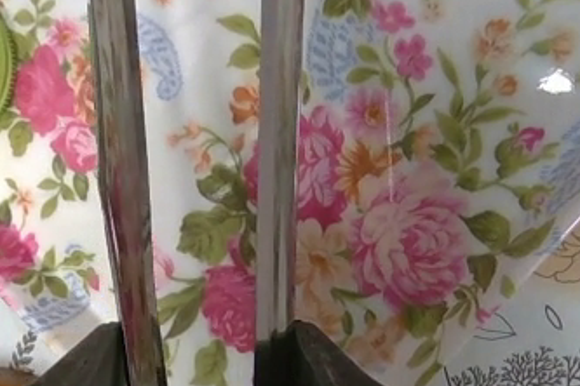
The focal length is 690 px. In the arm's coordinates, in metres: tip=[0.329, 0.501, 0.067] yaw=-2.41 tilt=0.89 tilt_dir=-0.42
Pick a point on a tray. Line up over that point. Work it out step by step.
Tray: pixel (422, 86)
Spot straight below the gripper: (278, 308)
Offset right in the picture ≈ 0.038 m
Offset up in the picture ≈ 0.056 m
Picture right, in the arm's axes = (cos(yaw), sin(yaw)) = (cos(-2.41), sin(-2.41)) = (-0.744, -0.668)
Picture up, in the arm's axes = (-sin(yaw), cos(yaw)) = (0.668, -0.744)
Move = offset right · picture right + offset up · picture up = 0.038 · (-0.744, -0.668) + 0.056 · (0.668, -0.744) = (0.009, -0.067) m
Goal = tip + move = (0.329, 0.501) + (0.009, -0.067) = (0.338, 0.434) m
Distance to move = √(0.009² + (-0.067)²) = 0.068 m
Lined up before the move (within 0.02 m)? 0.068 ≥ 0.02, so no
